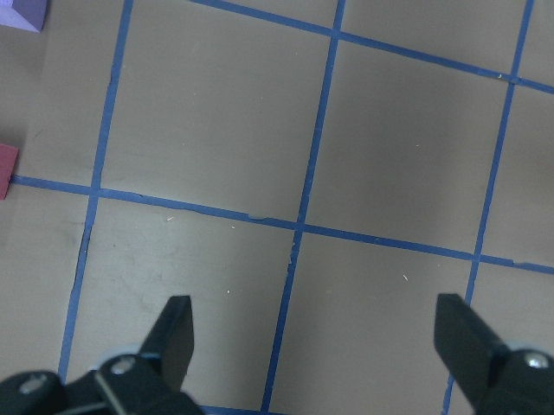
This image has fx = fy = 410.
What's the offset between my fingertips and the purple block seen at (x=23, y=15), per axis of my own frame? A rough figure will do.
left by 28 cm, then up by 18 cm, then forward by 28 cm
How far vertically does the pinkish-red block seen at (x=9, y=153) sit from the gripper's forward line, in the gripper's own frame? A rough figure will do.
up by 4 cm
Left or right of the claw is the pinkish-red block seen at (x=9, y=153)?
left
What forward distance along the tool axis separates the fingertips from the pinkish-red block seen at (x=9, y=153)? A rough figure will do.
around 27 cm
